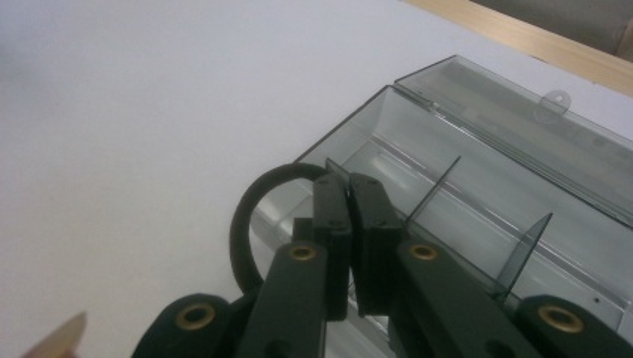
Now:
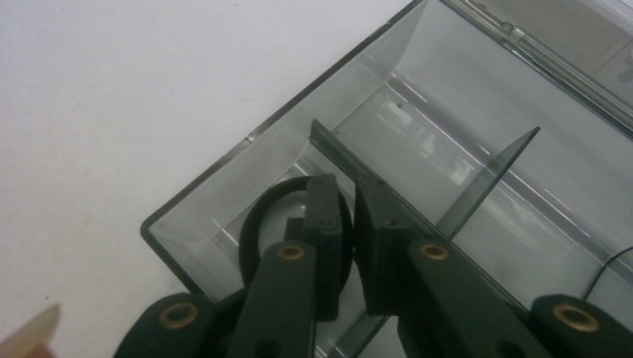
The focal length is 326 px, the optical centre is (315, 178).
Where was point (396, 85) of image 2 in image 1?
[377, 141]
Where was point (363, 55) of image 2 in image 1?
[352, 122]
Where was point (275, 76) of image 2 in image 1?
[301, 140]
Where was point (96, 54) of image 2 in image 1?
[191, 133]
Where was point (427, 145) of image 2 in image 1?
[400, 175]
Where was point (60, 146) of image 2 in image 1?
[173, 185]
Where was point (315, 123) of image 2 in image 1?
[328, 160]
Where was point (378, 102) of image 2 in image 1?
[366, 151]
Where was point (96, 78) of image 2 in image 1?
[192, 146]
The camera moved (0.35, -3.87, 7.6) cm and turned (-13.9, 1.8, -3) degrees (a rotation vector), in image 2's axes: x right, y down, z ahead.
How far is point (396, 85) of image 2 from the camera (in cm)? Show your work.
In image 1: (377, 141)
Lens distortion: small
With the camera's turn undone = (377, 141) rotated by (13.9, -1.8, 3) degrees = (374, 61)
Parallax in y = 61 - 85 = -24 px
Pixels from centre = 61 - 178 = -117 px
Depth = (focal length · move down - pixels from centre · move ahead) / parallax = (326 · (-3.87) - (-117) · 7.6) / (-24) = (-1261.62 - (-889.2)) / (-24) = -372.42 / (-24) = 15.5 cm
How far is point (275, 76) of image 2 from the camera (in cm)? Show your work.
In image 1: (301, 140)
Lens distortion: small
With the camera's turn undone = (301, 140) rotated by (13.9, -1.8, 3) degrees = (294, 55)
Parallax in y = 55 - 76 = -21 px
Pixels from centre = 55 - 178 = -123 px
Depth = (focal length · move down - pixels from centre · move ahead) / parallax = (326 · (-3.87) - (-123) · 7.6) / (-21) = (-1261.62 - (-934.8)) / (-21) = -326.82 / (-21) = 15.6 cm
